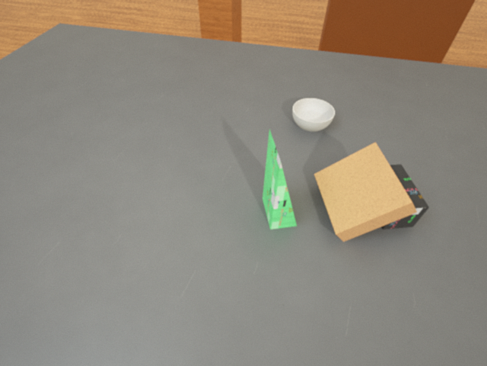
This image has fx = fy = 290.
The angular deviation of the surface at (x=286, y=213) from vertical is 0°.
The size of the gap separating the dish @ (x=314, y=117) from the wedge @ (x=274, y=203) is 6.3 inches.
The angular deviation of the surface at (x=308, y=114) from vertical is 89°.
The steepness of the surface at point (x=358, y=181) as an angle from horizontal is 37°.
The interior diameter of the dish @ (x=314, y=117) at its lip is 3.0 inches.
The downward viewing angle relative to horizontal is 49°.
